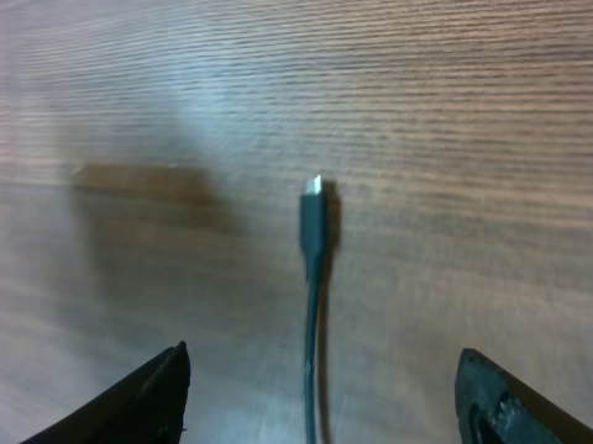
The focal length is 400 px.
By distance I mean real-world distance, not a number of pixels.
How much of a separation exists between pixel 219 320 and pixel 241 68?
110 mm

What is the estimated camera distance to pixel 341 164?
153 millimetres

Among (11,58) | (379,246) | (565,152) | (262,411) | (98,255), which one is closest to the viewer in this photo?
(565,152)

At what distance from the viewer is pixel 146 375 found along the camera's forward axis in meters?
0.078

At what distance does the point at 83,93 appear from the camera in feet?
0.721

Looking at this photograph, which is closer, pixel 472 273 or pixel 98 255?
pixel 472 273

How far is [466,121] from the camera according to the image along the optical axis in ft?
0.435

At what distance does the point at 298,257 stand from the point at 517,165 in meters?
0.086

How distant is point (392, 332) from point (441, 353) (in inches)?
0.72

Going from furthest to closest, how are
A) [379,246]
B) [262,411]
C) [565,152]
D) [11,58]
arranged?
1. [11,58]
2. [262,411]
3. [379,246]
4. [565,152]

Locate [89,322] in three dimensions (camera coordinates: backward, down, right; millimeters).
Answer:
(-216, 53, -108)

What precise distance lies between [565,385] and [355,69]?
12.9 cm

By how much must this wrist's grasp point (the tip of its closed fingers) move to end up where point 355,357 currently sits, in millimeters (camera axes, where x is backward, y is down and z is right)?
(-55, 16, 16)

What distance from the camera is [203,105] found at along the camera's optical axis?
0.183 m

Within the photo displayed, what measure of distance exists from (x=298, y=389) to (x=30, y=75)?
0.757ft

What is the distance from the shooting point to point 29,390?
238mm

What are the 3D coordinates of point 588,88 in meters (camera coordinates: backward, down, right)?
(-0.117, -0.041, 0.090)

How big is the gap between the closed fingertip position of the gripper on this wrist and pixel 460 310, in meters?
0.063

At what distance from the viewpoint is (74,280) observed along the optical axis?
0.221 metres

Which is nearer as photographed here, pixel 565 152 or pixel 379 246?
pixel 565 152

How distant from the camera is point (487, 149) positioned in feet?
0.425

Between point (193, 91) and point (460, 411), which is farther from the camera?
point (193, 91)

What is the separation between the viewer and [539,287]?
0.122 m

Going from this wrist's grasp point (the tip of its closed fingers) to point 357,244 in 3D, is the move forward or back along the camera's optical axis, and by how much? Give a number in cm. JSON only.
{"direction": "forward", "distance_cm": 5.5}

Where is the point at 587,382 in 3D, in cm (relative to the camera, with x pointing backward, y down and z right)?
(-11.6, 4.9, 8.9)

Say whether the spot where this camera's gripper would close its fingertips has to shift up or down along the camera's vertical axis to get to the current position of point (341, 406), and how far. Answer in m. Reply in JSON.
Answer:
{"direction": "down", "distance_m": 0.036}

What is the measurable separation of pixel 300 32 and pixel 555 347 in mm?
147
